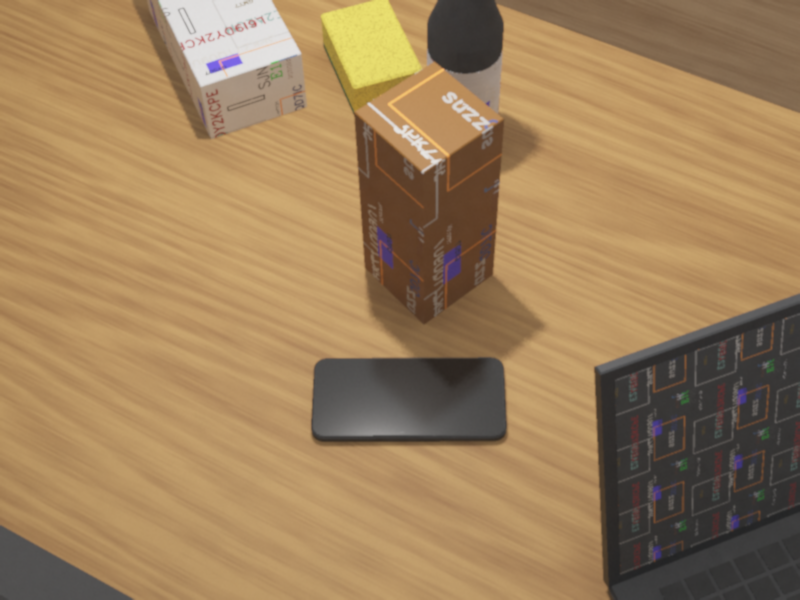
The box at <429, 189> to the sponge at <367, 50>, how far (metres)?
The box at <429, 189> and the sponge at <367, 50> sit about 0.289 m from each other.
Tell me: the sponge at <367, 50> or the box at <429, 189>, which is nearer the camera?
The nearer to the camera, of the sponge at <367, 50> and the box at <429, 189>, is the box.
Determine whether the phone at <409, 400> is positioned farther from the camera than the spot at pixel <226, 7>. Answer yes or no.
no
